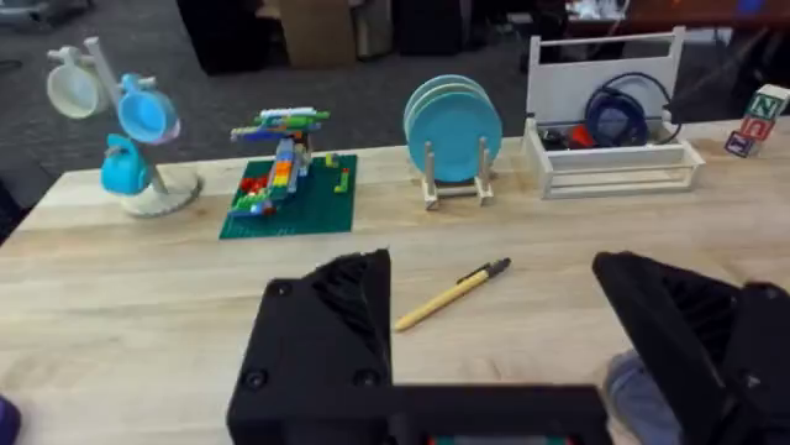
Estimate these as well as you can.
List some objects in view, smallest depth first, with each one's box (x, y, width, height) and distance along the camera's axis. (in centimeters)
1. gray fabric object: [605, 351, 76, 94]; 33.1 cm
2. yellow pen: [395, 258, 116, 73]; 46.4 cm
3. white mug tree: [47, 37, 154, 179]; 50.5 cm
4. white mug: [47, 47, 63, 72]; 50.8 cm
5. blue mug: [117, 74, 62, 69]; 52.5 cm
6. colorful toy brick model: [725, 84, 65, 74]; 53.5 cm
7. wooden letter block: [746, 84, 44, 36]; 53.5 cm
8. blue mug: [101, 135, 50, 60]; 53.6 cm
9. blue plate: [409, 93, 93, 89]; 53.9 cm
10. colorful toy brick model: [230, 108, 100, 108]; 54.4 cm
11. blue plate: [404, 74, 85, 51]; 55.0 cm
12. wooden letter block: [739, 116, 36, 25]; 56.1 cm
13. green building block baseplate: [220, 155, 137, 85]; 57.0 cm
14. coiled dark blue cable: [585, 72, 96, 75]; 58.0 cm
15. white wooden caddy: [522, 27, 183, 172]; 58.2 cm
16. wooden letter block: [725, 131, 30, 27]; 58.8 cm

